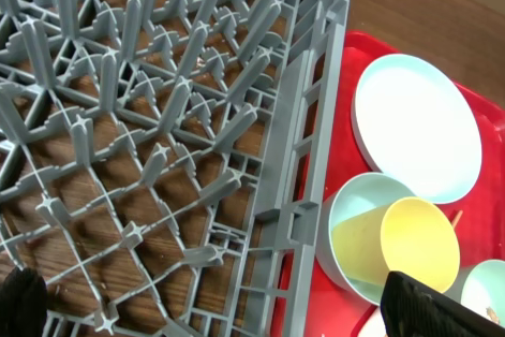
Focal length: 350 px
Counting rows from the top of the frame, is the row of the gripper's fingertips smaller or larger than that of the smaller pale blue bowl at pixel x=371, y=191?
larger

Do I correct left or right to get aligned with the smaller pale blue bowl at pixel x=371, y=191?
right

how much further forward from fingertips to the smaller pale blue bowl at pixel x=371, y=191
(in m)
about 0.229 m

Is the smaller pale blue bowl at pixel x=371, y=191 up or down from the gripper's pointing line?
down

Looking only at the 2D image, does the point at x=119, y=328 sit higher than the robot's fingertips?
no

